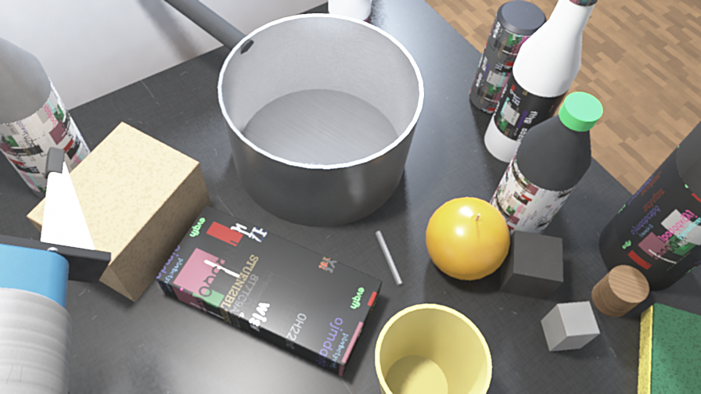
What is the depth separation between the cylinder near (620, 291) and the spot at (157, 97), the farther of the two?
A: 14.3 cm
B: 6.9 cm
A
Distance of the box near (271, 288) from the lens?
A: 141.9 cm
B: 53.3 cm
C: 87.0 cm
D: 231.5 cm
B
Estimate how far from the lens the block near (532, 265) is.
A: 155.9 cm
B: 92.6 cm
C: 55.0 cm
C
Now determine: the spot at (170, 166) or the spot at (331, 132), which is farther from the camera?
A: the spot at (331, 132)
B: the spot at (170, 166)
A
